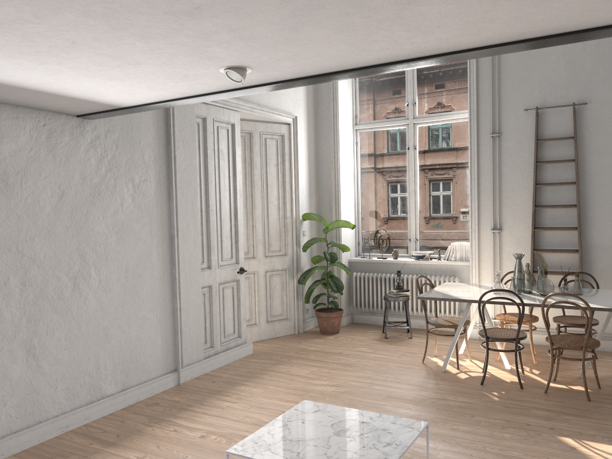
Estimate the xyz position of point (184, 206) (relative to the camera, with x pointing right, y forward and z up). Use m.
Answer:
(-1.21, 5.27, 0.27)

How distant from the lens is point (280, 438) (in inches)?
117

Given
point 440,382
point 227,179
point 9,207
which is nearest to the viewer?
point 9,207

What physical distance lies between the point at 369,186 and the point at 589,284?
3247mm

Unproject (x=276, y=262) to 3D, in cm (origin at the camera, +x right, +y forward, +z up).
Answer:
(-39, 694, -37)

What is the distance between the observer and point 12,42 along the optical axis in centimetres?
240

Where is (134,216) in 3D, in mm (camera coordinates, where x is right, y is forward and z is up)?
(-1526, 4722, 155)

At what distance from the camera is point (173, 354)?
514 cm

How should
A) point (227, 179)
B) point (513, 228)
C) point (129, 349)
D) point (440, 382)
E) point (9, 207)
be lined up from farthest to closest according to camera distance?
1. point (513, 228)
2. point (227, 179)
3. point (440, 382)
4. point (129, 349)
5. point (9, 207)

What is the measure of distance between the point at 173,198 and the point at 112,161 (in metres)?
0.73

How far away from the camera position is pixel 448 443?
3728 millimetres

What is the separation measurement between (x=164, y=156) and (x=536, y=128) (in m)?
4.17

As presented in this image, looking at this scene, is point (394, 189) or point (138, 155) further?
point (394, 189)

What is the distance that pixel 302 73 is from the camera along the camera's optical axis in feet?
10.1

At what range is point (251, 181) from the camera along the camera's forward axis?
22.0 ft

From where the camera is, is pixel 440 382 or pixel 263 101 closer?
pixel 440 382

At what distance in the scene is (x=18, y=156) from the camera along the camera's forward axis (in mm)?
3795

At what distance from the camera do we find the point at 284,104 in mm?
6889

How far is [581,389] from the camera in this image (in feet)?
15.5

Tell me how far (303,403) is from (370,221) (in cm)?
464

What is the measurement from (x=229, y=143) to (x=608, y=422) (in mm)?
4434

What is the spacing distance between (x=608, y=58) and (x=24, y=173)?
5885 mm

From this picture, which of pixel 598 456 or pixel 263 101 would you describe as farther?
pixel 263 101
